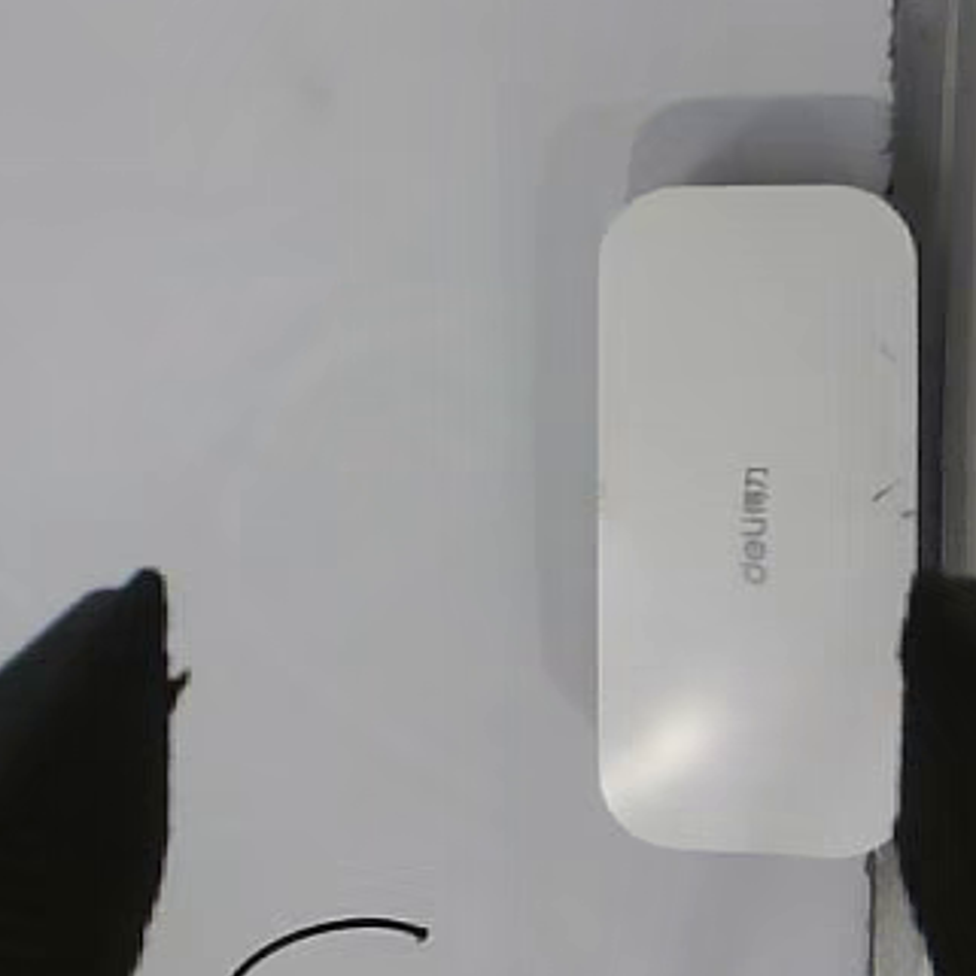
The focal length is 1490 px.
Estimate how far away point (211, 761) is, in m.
0.33
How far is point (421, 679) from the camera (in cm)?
32.7
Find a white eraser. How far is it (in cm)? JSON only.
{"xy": [758, 308], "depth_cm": 28.7}
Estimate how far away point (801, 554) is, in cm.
28.7
